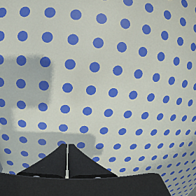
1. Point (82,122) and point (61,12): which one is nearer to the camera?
Point (61,12).
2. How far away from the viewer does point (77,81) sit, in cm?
14.8 cm.
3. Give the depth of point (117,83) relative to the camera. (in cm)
15.7 cm.
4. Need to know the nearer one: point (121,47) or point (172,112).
Point (121,47).
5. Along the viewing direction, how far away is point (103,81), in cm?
15.3 cm.
